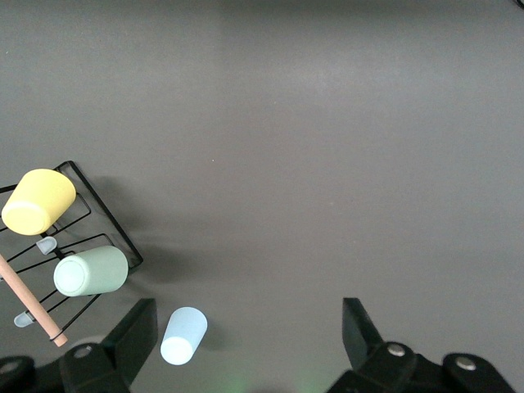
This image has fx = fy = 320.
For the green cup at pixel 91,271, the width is 6.5 centimeters.
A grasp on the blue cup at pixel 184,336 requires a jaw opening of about 6.8 centimeters.
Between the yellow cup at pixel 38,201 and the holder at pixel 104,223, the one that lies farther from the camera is the holder.
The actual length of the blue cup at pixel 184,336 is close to 10.6 centimeters.
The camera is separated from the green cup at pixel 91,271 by 44.6 centimeters.
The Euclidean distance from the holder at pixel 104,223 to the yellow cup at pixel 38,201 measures 16.6 centimeters.
